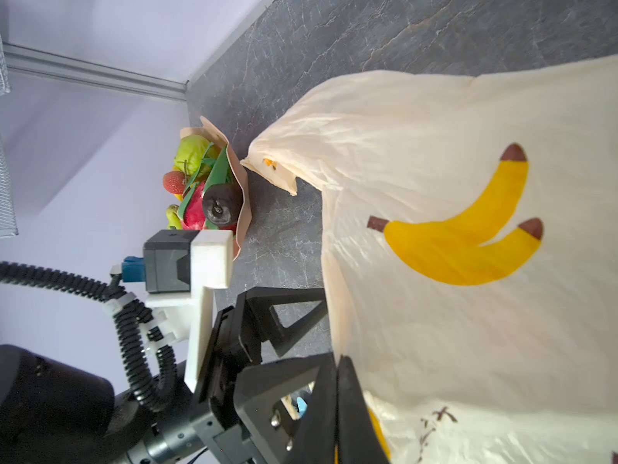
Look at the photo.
Tell me how far into the scene the spot at pixel (x=172, y=436) sits, measured from the camera.
Answer:
17.8 centimeters.
Could you estimate how far the spot at pixel (x=38, y=241) is from the camera?
Answer:
52.7 centimeters.
As seen in the photo, which lies farther from the camera: the spot at pixel (x=43, y=166) or the spot at pixel (x=253, y=89)?
Answer:
The spot at pixel (x=43, y=166).
Estimate depth: the spot at pixel (x=302, y=377).
Answer:
15.5 centimeters.
Between the spot at pixel (x=233, y=384) and the spot at pixel (x=174, y=256), which is nearer the lens?
Answer:
The spot at pixel (x=174, y=256).
Judging from the image, how far is the spot at pixel (x=233, y=384) from the spot at pixel (x=302, y=377)?
Answer:
5.4 centimeters.
